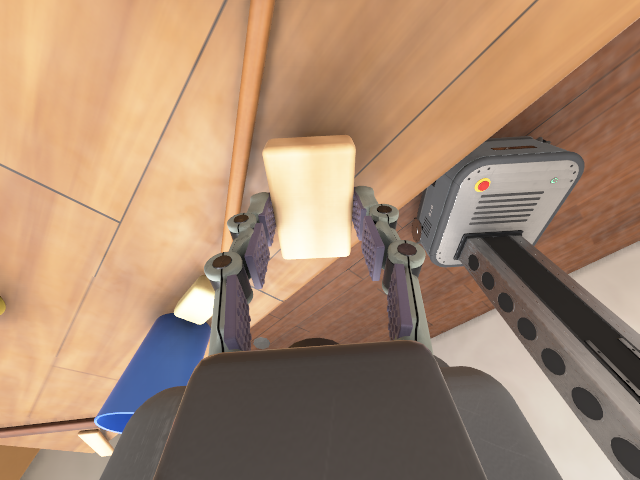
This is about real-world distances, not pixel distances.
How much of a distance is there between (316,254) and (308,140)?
0.075 m

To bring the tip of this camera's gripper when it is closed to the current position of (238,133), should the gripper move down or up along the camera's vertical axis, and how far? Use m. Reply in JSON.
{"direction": "up", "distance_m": 0.055}

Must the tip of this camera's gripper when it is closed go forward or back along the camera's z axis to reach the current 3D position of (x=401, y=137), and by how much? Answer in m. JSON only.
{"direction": "forward", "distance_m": 0.024}

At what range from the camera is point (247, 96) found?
0.444ft

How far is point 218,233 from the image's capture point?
0.682ft

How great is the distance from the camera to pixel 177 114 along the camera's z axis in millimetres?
149

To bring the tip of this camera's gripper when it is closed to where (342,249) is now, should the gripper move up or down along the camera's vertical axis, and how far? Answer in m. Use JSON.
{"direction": "down", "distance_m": 0.019}

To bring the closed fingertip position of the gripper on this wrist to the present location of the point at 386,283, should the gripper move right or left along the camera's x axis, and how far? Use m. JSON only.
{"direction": "right", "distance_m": 0.034}

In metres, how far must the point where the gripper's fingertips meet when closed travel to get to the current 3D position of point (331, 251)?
0.034

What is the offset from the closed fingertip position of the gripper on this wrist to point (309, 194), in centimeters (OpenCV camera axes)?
(-0.2, -1.4, -0.4)

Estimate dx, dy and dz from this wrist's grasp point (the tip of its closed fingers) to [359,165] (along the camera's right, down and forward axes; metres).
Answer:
(0.033, -0.043, 0.035)

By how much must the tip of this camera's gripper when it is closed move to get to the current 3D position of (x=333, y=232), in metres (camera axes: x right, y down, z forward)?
(0.013, 0.008, 0.014)

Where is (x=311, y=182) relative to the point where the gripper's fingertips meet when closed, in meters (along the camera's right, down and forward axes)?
(-0.001, -0.020, -0.009)

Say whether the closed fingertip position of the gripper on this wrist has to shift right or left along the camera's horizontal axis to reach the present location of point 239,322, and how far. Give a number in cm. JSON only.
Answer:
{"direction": "left", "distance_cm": 2.3}

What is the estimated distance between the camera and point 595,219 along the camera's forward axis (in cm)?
116.6

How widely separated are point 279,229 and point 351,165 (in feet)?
0.198

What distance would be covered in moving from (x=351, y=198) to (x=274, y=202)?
46 millimetres

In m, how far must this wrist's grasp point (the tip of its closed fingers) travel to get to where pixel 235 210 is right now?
0.076

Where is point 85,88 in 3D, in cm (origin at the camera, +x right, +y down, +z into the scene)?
(-14.0, -9.0, 13.9)

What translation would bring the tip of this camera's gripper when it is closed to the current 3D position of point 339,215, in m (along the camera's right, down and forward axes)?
(0.016, -0.003, 0.006)
